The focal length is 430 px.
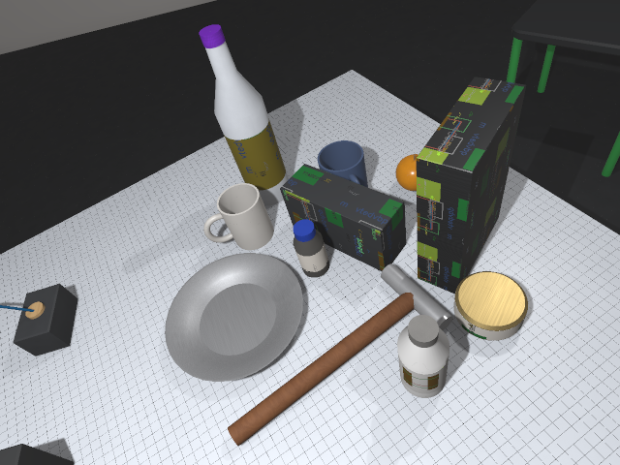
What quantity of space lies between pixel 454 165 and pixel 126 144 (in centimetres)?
215.1

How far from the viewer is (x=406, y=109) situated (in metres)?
0.857

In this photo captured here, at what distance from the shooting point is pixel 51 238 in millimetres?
823

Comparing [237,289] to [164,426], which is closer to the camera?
[164,426]

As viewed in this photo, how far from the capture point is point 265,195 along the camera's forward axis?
0.741 meters

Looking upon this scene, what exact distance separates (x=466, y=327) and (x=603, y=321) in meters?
0.162

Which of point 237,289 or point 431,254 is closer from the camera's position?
point 431,254

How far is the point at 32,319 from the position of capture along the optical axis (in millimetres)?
635

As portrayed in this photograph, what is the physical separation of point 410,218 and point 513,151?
1.190 meters

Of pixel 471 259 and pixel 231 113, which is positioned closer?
pixel 471 259

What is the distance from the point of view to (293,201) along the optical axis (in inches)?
25.36

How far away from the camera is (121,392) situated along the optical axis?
0.587 metres

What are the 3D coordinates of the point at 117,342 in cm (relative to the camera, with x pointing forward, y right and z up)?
(64.1, -29.0, -16.6)

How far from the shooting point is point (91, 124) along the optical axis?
2431 millimetres

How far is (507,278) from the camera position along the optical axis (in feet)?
1.780

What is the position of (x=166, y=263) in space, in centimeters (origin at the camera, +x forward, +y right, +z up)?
(72.4, -24.5, -5.2)

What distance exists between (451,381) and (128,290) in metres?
0.514
